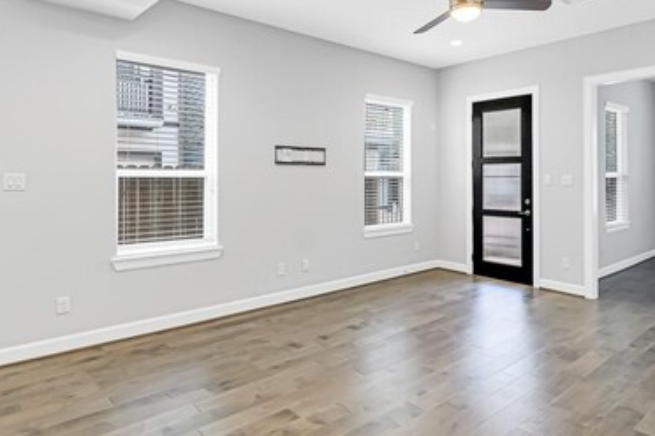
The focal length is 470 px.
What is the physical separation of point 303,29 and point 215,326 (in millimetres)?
3092

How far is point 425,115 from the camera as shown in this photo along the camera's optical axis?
644 cm

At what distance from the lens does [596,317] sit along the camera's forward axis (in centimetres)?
434

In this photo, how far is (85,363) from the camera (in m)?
3.75

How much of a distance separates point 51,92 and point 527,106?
4843 millimetres

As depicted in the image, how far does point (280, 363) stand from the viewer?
3.60m

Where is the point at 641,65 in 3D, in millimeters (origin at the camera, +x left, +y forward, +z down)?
(-3192, 4354, -1544)

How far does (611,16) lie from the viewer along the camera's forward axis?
420 centimetres

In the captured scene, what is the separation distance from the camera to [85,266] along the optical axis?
13.2 ft

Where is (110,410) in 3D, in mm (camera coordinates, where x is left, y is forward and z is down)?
(1221, 3006, 1084)

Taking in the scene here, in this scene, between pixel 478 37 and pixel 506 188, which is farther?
pixel 506 188

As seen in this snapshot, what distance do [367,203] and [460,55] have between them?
7.36 ft

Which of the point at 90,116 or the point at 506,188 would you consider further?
the point at 506,188

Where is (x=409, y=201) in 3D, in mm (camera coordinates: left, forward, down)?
(-1149, 6394, -252)

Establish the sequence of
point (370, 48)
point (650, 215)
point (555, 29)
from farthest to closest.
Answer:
point (650, 215) > point (370, 48) > point (555, 29)

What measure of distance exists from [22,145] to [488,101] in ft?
16.3

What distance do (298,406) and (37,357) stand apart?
2156mm

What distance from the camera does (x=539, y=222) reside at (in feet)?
17.8

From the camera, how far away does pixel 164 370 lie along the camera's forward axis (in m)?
3.56

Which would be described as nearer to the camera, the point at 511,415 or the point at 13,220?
the point at 511,415

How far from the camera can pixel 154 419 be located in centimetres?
288

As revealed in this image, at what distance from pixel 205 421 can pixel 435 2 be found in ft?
12.0

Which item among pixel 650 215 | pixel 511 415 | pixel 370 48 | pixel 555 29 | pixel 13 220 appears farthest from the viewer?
pixel 650 215
